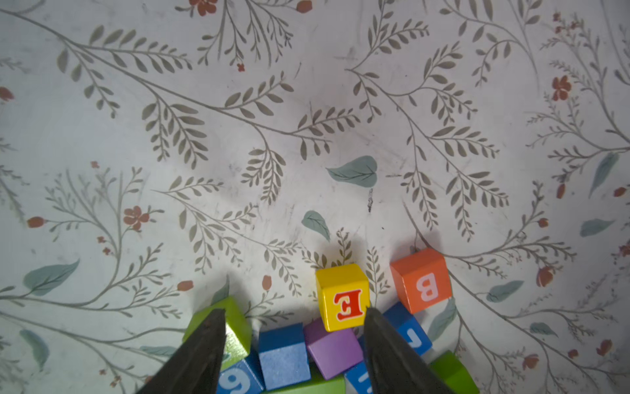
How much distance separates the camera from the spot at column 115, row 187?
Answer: About 12.5 centimeters.
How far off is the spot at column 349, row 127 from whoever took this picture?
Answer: Somewhere near 13.5 centimeters.
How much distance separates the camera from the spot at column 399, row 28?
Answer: 12.8 centimeters or so.
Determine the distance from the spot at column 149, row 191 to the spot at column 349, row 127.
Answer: I'd say 12.3 centimeters.
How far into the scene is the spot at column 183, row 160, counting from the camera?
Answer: I'd say 12.7 centimeters.
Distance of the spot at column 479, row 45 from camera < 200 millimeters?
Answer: yes
